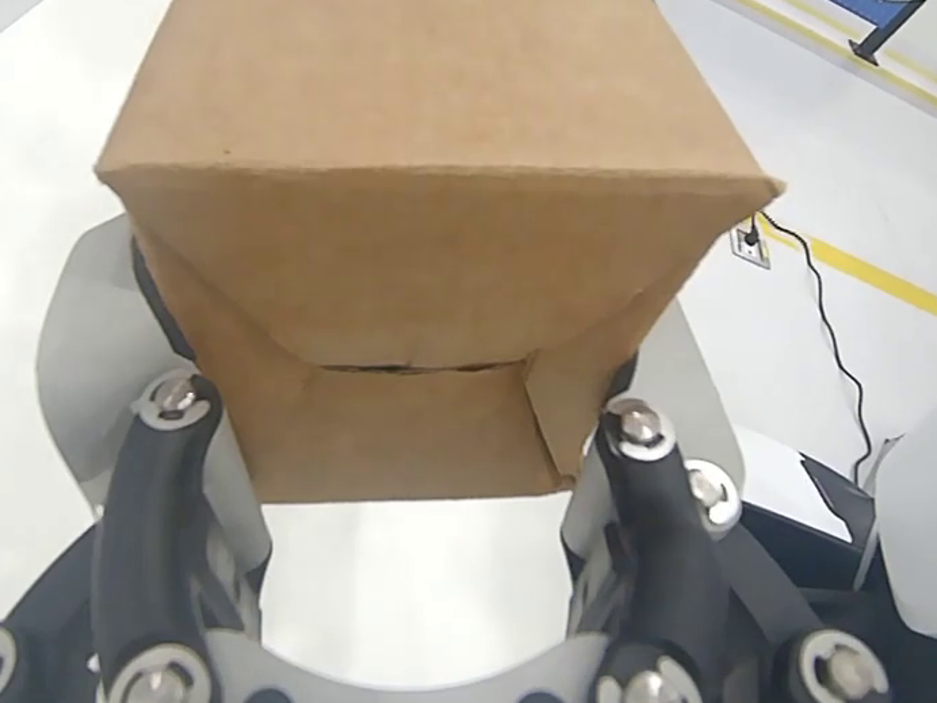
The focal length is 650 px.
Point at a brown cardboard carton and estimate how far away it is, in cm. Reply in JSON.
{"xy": [415, 182], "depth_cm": 6.7}
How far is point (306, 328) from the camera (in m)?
0.089
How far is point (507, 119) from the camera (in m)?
0.071
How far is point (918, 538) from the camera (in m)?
0.448
